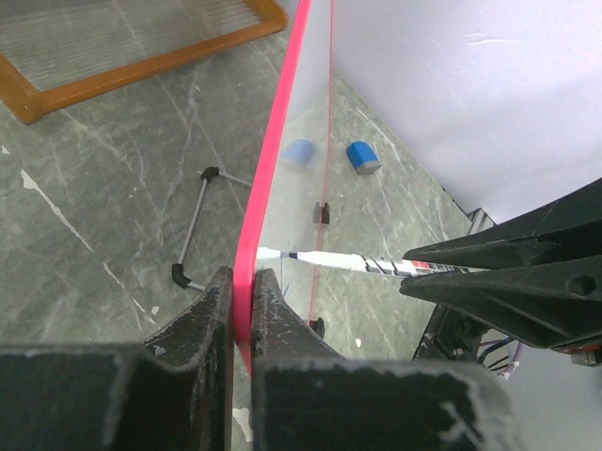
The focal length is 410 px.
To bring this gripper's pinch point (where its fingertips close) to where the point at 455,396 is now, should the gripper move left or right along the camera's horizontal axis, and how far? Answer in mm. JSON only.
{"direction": "right", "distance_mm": 32}

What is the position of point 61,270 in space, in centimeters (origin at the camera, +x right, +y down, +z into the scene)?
(-20.6, 3.8, 33.0)

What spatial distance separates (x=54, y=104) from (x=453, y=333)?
0.564 meters

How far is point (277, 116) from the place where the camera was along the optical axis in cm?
16.6

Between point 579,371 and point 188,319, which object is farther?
point 579,371

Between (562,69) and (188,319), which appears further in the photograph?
(562,69)

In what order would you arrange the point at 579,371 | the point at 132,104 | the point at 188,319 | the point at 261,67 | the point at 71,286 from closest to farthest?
the point at 188,319, the point at 71,286, the point at 132,104, the point at 261,67, the point at 579,371

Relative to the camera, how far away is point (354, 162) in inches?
25.94

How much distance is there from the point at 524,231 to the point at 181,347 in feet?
0.587

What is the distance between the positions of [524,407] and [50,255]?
2.162ft

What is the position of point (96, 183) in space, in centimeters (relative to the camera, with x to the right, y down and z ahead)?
(-20.3, -4.2, 38.6)

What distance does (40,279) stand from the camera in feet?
1.039

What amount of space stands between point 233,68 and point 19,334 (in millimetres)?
464

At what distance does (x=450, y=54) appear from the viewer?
738 millimetres

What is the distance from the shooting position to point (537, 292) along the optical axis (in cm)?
18.5

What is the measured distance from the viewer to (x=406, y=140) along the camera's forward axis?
855mm

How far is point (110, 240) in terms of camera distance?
1.205 feet

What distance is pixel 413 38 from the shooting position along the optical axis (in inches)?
29.63

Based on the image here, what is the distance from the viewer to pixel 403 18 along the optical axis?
745mm

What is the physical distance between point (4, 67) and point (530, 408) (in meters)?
0.794

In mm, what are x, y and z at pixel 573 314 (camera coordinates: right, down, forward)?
(128, 42, 201)

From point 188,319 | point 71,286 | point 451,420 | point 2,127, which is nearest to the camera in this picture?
point 451,420

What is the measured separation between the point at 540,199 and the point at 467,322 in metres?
0.337

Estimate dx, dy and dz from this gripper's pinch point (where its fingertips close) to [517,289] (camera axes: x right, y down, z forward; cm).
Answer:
(11.6, 1.1, 4.2)

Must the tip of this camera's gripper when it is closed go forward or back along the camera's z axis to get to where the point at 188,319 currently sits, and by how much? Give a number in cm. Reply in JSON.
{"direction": "back", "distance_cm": 5.7}

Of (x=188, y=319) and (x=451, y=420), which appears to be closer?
(x=451, y=420)

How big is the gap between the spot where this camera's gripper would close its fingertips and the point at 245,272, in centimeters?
2.5
